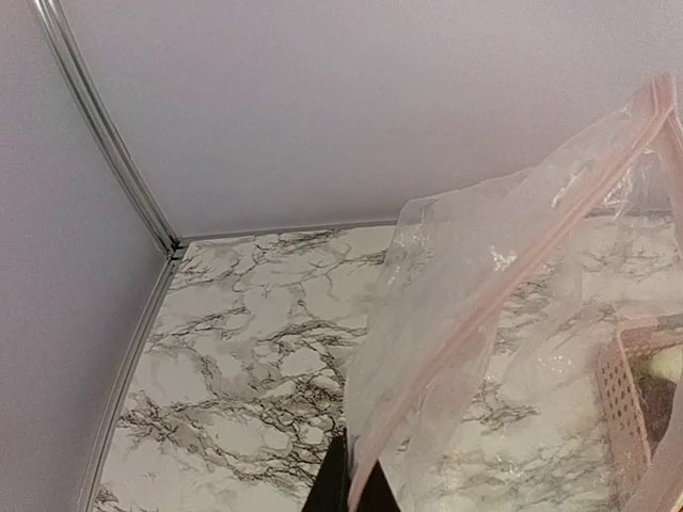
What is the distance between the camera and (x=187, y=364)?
18.23 inches

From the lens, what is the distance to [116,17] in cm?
36.6

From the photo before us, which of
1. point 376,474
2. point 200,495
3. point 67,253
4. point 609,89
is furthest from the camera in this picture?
point 67,253

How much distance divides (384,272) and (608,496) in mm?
414

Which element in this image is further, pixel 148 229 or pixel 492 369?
pixel 148 229

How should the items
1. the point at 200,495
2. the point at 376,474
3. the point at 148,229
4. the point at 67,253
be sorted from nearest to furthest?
1. the point at 376,474
2. the point at 200,495
3. the point at 67,253
4. the point at 148,229

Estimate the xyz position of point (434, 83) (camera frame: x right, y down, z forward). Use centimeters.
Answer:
(11.6, -24.0, 43.3)

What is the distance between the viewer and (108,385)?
0.471m

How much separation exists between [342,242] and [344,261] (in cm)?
4.3

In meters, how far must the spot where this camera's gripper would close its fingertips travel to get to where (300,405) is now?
0.334

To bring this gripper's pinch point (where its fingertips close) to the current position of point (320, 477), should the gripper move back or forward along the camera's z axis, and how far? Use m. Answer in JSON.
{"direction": "back", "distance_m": 0.023}

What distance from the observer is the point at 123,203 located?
0.571 m

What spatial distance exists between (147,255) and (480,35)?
0.674 m

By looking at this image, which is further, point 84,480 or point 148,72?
point 148,72

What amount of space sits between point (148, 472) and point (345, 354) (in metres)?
0.303

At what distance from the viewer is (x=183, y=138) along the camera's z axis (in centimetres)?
52.1

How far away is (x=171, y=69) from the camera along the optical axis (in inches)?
17.12

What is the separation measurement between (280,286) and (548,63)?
50.2 centimetres

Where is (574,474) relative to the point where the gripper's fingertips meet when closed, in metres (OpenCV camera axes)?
(0.238, 0.170, 0.191)

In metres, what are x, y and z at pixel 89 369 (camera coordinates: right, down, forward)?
(-0.401, 0.165, 0.442)

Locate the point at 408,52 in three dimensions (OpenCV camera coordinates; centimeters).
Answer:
(7.7, -27.0, 40.6)

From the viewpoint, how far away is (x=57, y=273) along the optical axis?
1.351 ft

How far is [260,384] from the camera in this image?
42.8cm

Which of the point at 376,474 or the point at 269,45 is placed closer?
the point at 376,474

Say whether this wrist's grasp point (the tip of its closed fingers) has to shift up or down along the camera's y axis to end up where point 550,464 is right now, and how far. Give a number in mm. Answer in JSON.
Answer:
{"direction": "down", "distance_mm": 160}

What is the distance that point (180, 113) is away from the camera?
48.8 cm

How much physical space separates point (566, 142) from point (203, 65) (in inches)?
21.65
